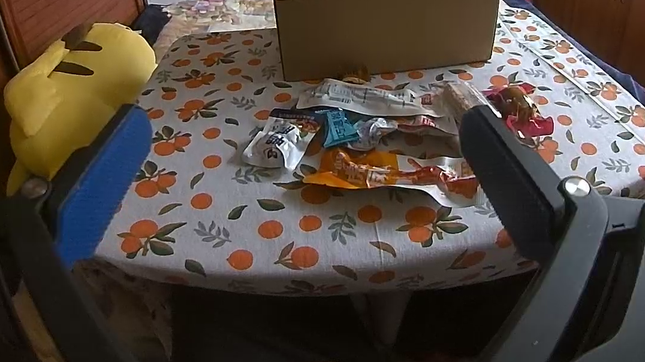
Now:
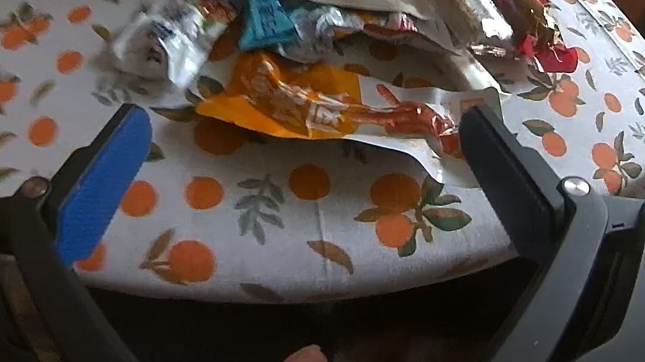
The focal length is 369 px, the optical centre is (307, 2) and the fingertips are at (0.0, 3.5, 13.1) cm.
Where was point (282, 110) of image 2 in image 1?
[352, 176]
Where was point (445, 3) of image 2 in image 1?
[454, 104]
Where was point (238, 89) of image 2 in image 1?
[326, 168]
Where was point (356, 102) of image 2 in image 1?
[395, 169]
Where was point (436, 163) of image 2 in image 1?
[443, 197]
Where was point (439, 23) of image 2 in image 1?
[450, 117]
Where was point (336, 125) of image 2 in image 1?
[383, 181]
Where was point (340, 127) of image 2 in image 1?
[385, 182]
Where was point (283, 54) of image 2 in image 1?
[351, 147]
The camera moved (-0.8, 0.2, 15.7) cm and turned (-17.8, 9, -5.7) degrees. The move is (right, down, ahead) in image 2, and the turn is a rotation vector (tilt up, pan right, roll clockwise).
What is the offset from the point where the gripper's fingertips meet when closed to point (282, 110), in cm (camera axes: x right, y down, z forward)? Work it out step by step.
Same point in image 1: (352, 176)
Lens distortion: too large to triangulate
Estimated depth ≈ 18.4 cm
Right of the camera = (x - centre x) * depth / focal length = (282 - 307) * 18.4 / 369 = -1.2 cm
Down from the camera = (y - centre y) * depth / focal length = (110 - 2) * 18.4 / 369 = 5.4 cm
Offset = (right, down, depth) - fingertips = (-1.2, 5.4, 18.4) - (0.0, 3.5, 13.1) = (-1.2, 1.9, 5.3) cm
Is that point where the fingertips would close? no
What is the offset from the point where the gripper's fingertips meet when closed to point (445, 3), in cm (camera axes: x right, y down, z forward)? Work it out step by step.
Same point in image 1: (454, 104)
Lens distortion: too large to triangulate
Estimated depth ≈ 26.1 cm
Right of the camera ≈ 10.3 cm
Down from the camera ≈ 0.1 cm
Offset = (right, down, depth) - fingertips = (10.3, 0.1, 26.1) - (0.0, 3.5, 13.1) = (10.3, -3.4, 13.0) cm
Is that point where the fingertips would close? no
